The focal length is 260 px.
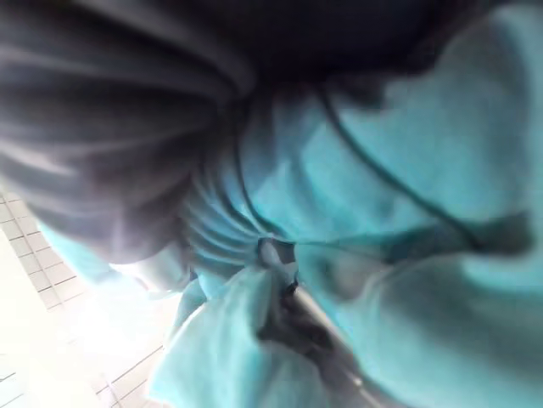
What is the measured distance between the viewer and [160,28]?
0.05 metres

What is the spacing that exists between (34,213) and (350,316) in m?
0.08

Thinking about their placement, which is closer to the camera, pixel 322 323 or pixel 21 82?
pixel 21 82

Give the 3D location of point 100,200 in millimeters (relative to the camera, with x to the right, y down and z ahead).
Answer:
(-40, -4, 62)

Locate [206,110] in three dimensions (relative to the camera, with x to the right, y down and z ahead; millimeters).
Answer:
(-14, -25, 62)

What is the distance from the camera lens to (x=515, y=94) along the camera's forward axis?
0.210 ft

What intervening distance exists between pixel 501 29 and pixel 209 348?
10.9 centimetres

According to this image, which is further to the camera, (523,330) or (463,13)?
(463,13)

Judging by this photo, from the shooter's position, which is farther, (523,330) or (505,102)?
(505,102)

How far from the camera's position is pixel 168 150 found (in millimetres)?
61

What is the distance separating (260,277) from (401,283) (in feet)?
0.10

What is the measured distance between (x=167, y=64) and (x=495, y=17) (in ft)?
0.27

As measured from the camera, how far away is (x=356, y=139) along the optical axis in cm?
6.2

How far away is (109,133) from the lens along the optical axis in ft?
0.17

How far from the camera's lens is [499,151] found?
0.07m

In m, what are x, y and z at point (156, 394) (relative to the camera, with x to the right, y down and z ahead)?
(-0.027, 0.045, 0.063)

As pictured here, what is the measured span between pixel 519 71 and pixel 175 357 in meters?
0.11

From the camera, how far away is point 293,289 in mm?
69

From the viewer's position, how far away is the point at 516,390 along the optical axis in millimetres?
39

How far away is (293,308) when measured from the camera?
6.9cm

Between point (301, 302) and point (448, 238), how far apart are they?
0.04 meters
